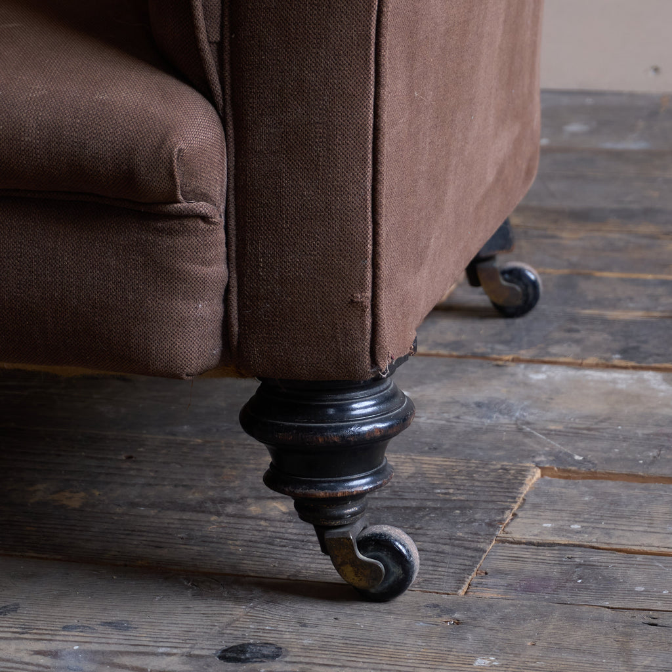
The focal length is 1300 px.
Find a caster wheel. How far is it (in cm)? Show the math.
Location: (390, 560)
Opposite edges: (384, 525), (394, 596)
Apparent size = sqrt((394 - 384)^2 + (596 - 525)^2) = 72 px
Real size: about 4.2 cm
Distance = focal length * real size / apparent size = 1300 * 4.2 / 72 = 75.8 cm
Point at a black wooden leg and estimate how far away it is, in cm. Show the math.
Location: (338, 469)
Opposite edges: (296, 380), (389, 598)
Apparent size = sqrt((389 - 296)^2 + (598 - 380)^2) = 237 px
Real size: about 13.4 cm
Distance = focal length * real size / apparent size = 1300 * 13.4 / 237 = 73.5 cm
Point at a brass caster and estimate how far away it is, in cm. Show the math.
Location: (373, 559)
Opposite edges: (324, 536), (415, 578)
Apparent size = sqrt((415 - 324)^2 + (578 - 536)^2) = 100 px
Real size: about 5.8 cm
Distance = focal length * real size / apparent size = 1300 * 5.8 / 100 = 75.4 cm
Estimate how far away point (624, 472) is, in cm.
91.9
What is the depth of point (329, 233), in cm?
67.9
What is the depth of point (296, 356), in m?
0.70
